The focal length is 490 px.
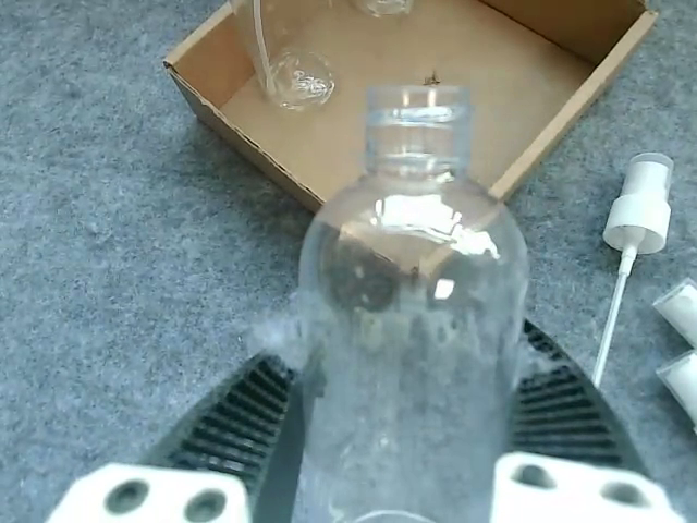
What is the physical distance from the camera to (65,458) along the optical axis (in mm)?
207

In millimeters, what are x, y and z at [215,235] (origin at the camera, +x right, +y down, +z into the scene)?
(-63, -12, 234)

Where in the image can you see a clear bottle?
(412, 316)

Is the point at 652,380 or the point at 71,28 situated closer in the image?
the point at 652,380

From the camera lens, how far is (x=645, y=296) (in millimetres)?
208

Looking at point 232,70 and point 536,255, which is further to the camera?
point 232,70

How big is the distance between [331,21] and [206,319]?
0.559 feet

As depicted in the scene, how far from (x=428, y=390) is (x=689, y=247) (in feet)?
0.569

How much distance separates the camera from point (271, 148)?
244 millimetres

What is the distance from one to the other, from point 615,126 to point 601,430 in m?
0.192

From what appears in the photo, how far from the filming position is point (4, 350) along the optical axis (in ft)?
0.737

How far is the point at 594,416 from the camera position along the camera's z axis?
0.301 feet

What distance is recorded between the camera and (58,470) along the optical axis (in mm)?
206

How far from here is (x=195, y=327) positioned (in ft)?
0.724

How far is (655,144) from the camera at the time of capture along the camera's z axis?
9.04 inches

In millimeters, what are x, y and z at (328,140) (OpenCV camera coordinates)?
(-10, -60, 243)

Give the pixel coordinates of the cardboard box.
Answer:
[326, 141]

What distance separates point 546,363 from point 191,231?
0.178 metres

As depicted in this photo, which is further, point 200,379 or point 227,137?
point 227,137
